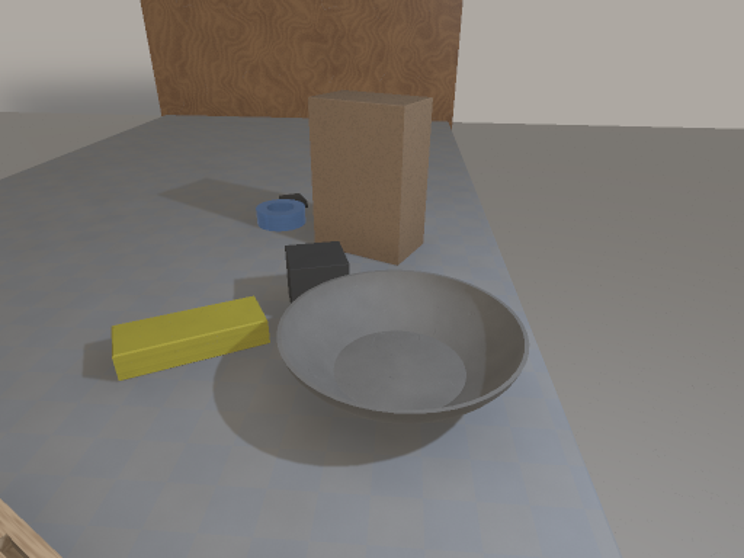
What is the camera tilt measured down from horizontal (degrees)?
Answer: 28
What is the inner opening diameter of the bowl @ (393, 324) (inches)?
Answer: 5.9
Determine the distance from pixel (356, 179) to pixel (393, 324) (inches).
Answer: 6.3
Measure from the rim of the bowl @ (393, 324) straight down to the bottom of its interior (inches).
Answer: 1.3
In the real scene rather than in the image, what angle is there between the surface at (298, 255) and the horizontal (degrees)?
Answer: 0
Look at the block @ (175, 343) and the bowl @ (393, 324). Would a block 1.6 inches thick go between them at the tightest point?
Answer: Nope
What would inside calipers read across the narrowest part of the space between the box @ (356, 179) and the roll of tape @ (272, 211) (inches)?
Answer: 1.7
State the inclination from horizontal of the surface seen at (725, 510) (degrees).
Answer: 0
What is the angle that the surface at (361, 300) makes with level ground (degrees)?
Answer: 46
